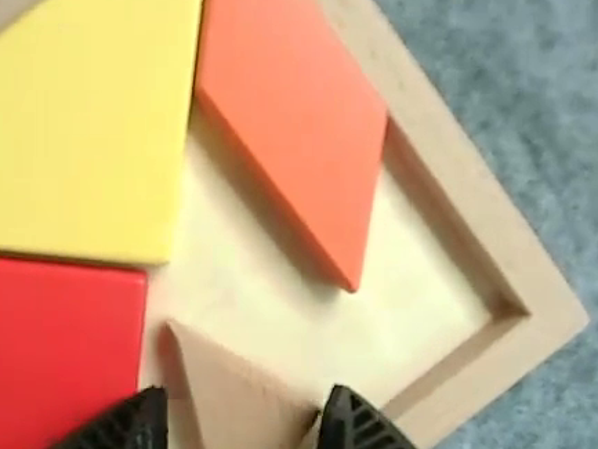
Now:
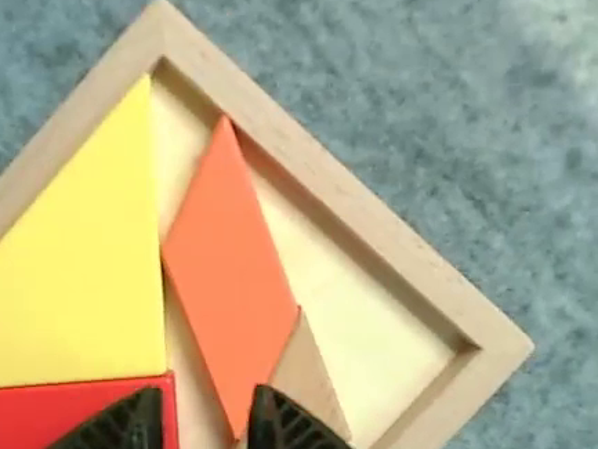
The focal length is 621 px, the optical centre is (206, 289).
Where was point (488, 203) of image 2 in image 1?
[544, 151]
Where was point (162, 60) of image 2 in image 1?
out of view
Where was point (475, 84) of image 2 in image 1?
[558, 4]
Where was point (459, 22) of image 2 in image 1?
out of view
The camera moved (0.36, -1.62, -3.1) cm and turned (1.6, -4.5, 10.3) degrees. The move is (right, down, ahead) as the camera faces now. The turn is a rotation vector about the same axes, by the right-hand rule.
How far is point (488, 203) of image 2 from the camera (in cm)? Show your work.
Same point in image 1: (544, 151)
Lens distortion: small
With the camera's turn undone = (544, 151) rotated by (-1.6, 4.5, -10.3) degrees = (577, 98)
Shift in y = 98 - 203 = -105 px
Pixels from centre = 98 - 289 = -191 px
Depth = (focal length · move down - pixels from centre · move ahead) / shift = (621 · (-1.62) - (-191) · (-3.1)) / (-105) = (-1006.02 - 592.1) / (-105) = -1598.12 / (-105) = 15.2 cm
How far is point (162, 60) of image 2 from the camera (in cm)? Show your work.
Same point in image 1: out of view, so can't triangulate
Depth by eye ≈ 14.2 cm
